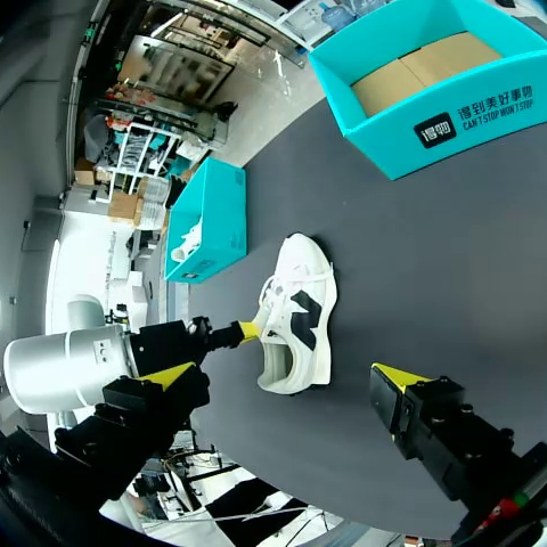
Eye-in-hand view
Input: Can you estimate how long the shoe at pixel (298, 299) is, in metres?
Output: 0.280
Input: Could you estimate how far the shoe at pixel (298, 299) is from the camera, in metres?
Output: 0.394
